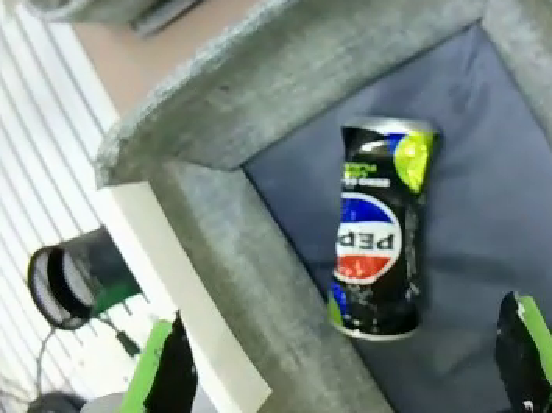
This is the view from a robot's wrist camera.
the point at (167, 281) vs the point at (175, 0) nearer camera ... the point at (167, 281)
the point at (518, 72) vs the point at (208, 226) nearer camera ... the point at (518, 72)
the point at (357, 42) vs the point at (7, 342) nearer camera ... the point at (357, 42)
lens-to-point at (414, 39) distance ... 28.0 cm
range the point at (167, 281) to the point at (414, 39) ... 17.4 cm
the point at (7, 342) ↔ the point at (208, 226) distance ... 49.6 cm
